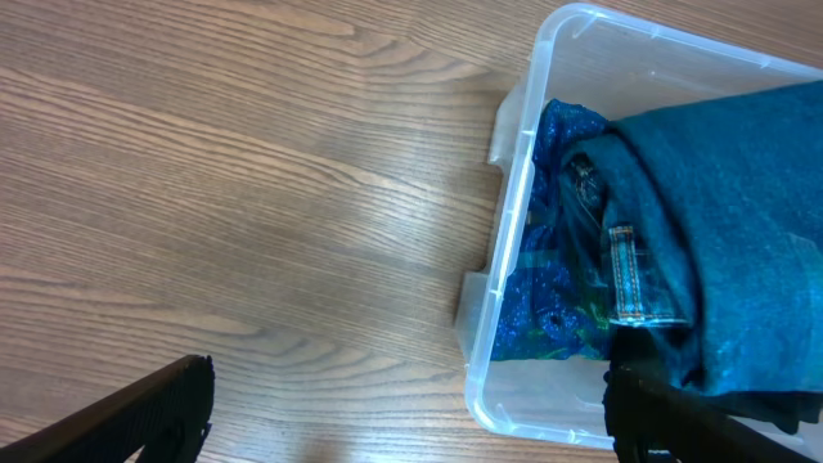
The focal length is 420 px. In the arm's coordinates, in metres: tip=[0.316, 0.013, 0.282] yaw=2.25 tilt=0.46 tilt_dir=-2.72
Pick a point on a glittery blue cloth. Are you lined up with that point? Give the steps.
Glittery blue cloth: at (553, 323)
Spot straight below the gripper: (371, 265)
Offset right in the image: about 0.141 m
Offset up in the image: about -0.040 m
Image right, in the arm's axes = (cos(yaw), sin(yaw)) = (cos(2.25), sin(2.25)) = (-0.628, 0.778)
Image up, in the arm's axes = (-sin(yaw), cos(yaw)) = (-0.778, -0.628)
Move = offset right * image right + offset up * image up = 0.141 * (-0.628, 0.778) + (-0.040) * (-0.778, -0.628) = (-0.057, 0.135) m
New position = tip + move = (0.316, 0.013) + (-0.057, 0.135) = (0.259, 0.148) m
Length of the move = sqrt((-0.057)^2 + 0.135^2) = 0.147 m
Lined up (within 0.02 m)? 0.147 >= 0.02, so no
